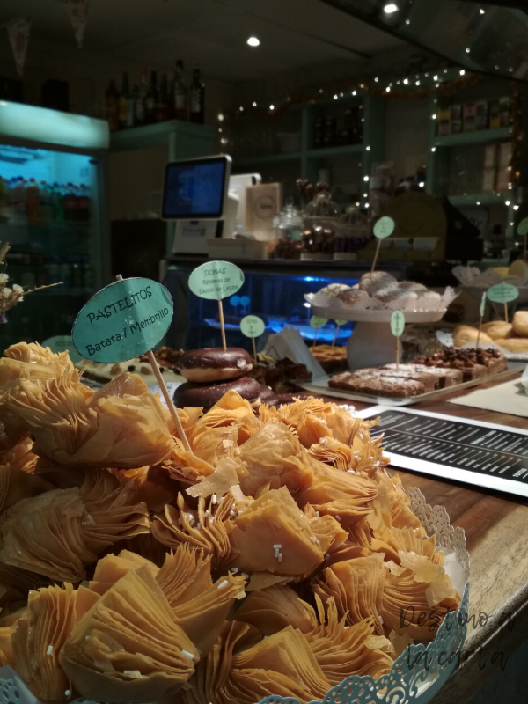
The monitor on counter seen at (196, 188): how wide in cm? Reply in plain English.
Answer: Probably around 33 centimeters.
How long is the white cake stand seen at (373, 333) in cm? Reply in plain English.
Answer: My estimate is 31 centimeters.
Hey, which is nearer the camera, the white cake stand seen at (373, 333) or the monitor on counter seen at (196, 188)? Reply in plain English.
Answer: The white cake stand sits closer.
